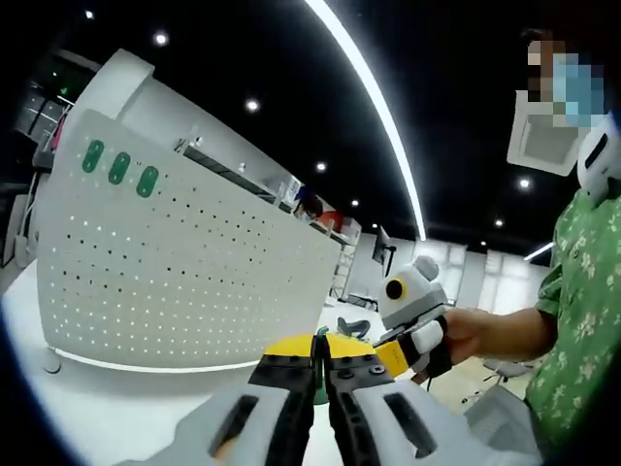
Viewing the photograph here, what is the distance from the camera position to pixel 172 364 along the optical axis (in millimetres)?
252

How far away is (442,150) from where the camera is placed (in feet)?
7.484

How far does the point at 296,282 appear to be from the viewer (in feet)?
1.642

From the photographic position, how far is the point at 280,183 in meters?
3.079

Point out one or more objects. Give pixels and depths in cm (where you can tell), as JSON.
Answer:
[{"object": "green patterned shirt", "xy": [582, 320]}, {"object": "white perforated mounting plate", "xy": [194, 282], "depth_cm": 29.2}, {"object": "thin green hook", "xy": [322, 331]}]

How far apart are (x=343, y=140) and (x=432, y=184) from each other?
1.757 metres

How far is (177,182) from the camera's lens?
24.5cm

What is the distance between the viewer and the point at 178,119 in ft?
6.240

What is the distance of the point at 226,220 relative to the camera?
331mm

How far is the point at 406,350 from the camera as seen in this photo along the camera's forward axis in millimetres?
129

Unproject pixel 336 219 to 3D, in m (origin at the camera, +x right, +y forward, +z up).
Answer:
(0.525, 5.233, 0.459)

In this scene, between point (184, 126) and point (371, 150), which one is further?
point (371, 150)

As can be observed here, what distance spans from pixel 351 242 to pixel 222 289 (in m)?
4.910

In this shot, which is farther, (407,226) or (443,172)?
(407,226)

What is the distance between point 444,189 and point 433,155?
38.56 inches

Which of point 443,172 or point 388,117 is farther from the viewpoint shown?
point 443,172

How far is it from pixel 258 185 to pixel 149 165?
8.142 feet

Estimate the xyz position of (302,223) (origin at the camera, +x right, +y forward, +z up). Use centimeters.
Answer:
(-3.2, 48.5, 3.3)
